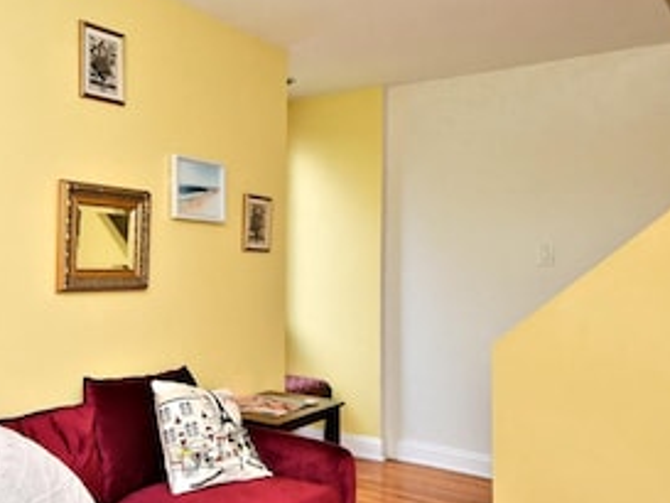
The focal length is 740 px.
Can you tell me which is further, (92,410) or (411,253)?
(411,253)

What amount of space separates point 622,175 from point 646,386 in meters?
1.54

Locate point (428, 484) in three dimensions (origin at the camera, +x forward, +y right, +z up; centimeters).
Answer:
(441, 52, -136)

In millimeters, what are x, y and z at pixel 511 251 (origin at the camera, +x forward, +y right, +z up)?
(4638, 1016, -8)

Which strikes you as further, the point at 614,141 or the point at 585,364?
the point at 614,141

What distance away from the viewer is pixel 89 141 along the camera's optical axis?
2.69m

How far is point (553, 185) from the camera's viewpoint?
14.8ft

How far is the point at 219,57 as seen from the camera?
3.43 metres

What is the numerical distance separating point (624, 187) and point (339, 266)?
1747 mm

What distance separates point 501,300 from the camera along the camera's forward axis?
15.3 ft

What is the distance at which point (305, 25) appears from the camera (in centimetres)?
357

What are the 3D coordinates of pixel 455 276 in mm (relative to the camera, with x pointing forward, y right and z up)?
(4806, 719, -161)

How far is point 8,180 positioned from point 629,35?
3162 millimetres

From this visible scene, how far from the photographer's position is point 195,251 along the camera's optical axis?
327cm

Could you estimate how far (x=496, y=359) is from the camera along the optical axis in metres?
3.51

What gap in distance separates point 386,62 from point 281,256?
1.31 metres

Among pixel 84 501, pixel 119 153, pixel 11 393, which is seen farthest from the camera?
pixel 119 153

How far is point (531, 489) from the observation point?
3393mm

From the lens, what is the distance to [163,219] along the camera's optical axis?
121 inches

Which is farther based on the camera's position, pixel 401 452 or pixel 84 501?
pixel 401 452

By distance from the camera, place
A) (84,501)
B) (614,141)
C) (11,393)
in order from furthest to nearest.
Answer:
(614,141)
(11,393)
(84,501)

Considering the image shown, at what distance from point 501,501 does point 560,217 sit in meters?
1.77

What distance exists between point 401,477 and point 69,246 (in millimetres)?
2759
